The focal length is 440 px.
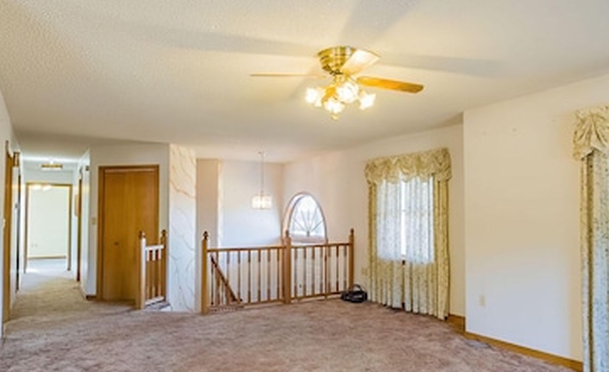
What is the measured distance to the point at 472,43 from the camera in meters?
2.82

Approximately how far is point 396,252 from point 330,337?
1825 mm

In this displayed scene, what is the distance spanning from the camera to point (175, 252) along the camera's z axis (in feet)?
23.2

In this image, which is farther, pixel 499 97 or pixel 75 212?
pixel 75 212

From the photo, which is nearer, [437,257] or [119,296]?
[437,257]

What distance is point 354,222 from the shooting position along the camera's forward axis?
6974 millimetres

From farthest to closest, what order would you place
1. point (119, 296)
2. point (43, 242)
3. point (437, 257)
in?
point (43, 242) → point (119, 296) → point (437, 257)

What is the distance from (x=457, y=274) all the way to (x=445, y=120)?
1.84m

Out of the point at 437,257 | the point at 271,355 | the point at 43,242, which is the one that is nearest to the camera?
the point at 271,355

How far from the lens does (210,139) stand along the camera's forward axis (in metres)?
6.64

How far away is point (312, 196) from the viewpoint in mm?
8429

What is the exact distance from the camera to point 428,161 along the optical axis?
5461 mm

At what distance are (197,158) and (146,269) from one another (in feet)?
9.68

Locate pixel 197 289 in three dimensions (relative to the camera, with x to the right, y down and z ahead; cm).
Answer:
(-180, 179, 769)

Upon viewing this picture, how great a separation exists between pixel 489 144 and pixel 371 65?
1920mm

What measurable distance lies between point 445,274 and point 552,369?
71.5 inches

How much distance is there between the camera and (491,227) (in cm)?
429

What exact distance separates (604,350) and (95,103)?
5009 mm

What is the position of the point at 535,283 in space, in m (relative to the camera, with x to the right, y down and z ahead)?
(2.10, 0.88, 3.84)

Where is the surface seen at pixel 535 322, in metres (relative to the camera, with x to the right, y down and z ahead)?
(2.09, 1.23, 3.82)

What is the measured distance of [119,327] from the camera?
5245 millimetres

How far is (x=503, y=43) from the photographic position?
2.81 meters

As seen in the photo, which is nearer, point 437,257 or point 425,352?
point 425,352
